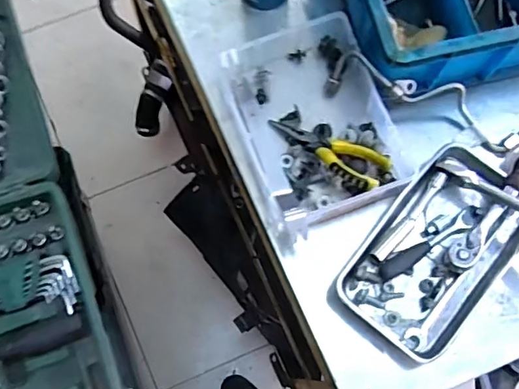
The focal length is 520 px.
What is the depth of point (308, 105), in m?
0.597
